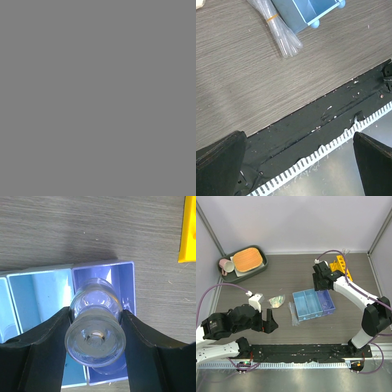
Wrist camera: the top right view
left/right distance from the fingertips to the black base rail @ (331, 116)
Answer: Approximately 7.0 centimeters right.
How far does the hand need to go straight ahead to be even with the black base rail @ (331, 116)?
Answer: 18.5 centimeters more.
